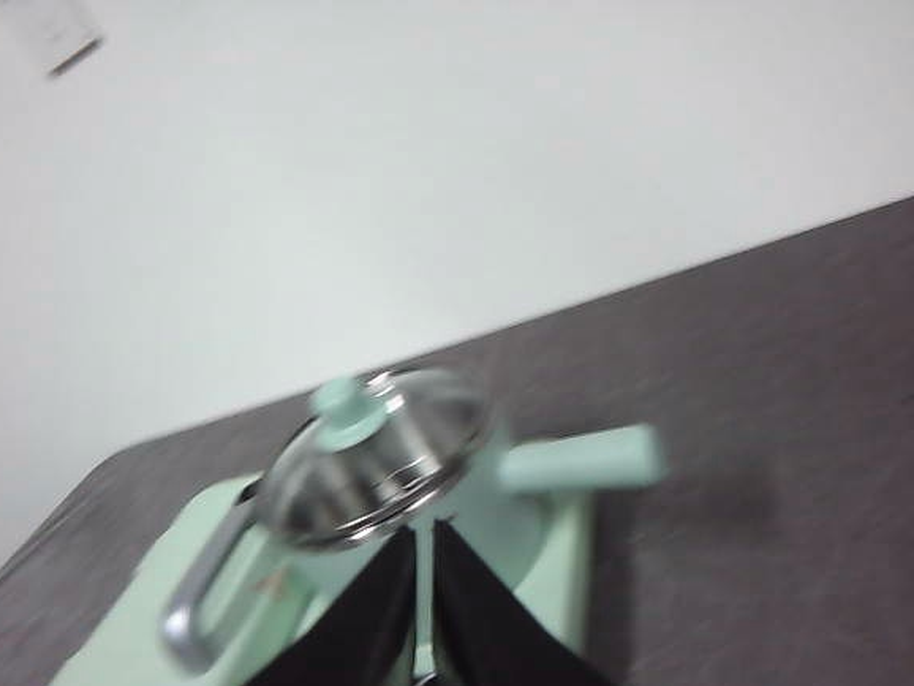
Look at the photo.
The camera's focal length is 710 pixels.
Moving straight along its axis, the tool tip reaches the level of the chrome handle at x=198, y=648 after 8.7 inches.
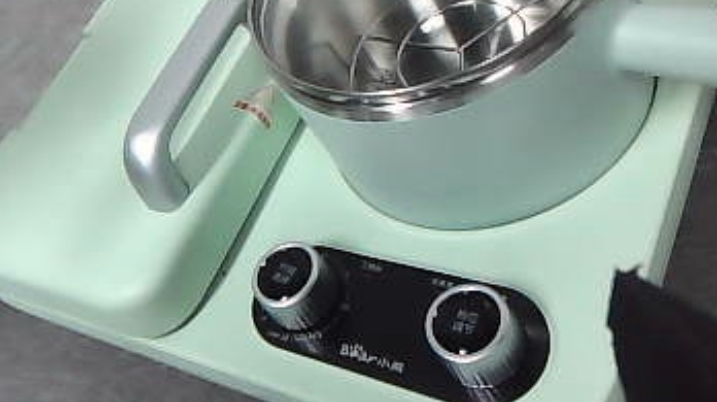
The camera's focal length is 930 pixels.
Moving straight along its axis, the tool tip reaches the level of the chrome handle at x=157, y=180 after 10.9 inches.
